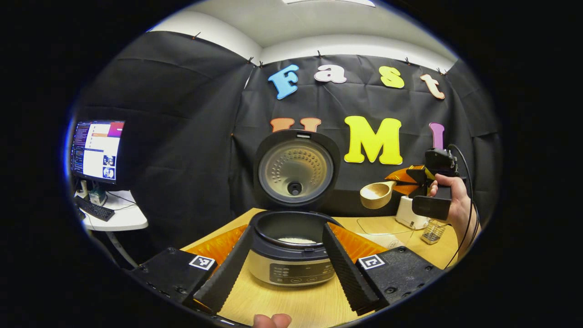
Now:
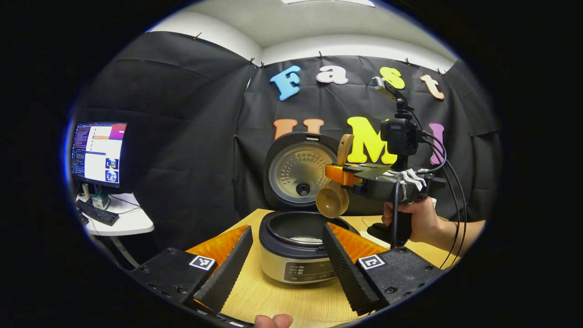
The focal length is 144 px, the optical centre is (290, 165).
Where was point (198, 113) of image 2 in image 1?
[196, 112]
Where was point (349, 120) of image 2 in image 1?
[346, 119]
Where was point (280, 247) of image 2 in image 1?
[267, 248]
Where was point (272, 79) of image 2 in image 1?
[270, 78]
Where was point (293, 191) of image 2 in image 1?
[284, 190]
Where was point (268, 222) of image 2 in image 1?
[256, 222]
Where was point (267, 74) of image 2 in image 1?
[265, 74]
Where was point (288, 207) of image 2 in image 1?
[279, 207]
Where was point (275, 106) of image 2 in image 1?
[273, 105]
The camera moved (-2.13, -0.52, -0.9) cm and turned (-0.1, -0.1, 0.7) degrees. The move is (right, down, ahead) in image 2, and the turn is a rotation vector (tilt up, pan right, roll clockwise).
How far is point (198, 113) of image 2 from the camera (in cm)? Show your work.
In image 1: (196, 112)
Lens distortion: too large to triangulate
Estimated depth ≈ 68.0 cm
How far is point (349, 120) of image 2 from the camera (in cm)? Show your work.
In image 1: (346, 119)
Lens distortion: too large to triangulate
Estimated depth ≈ 71.6 cm
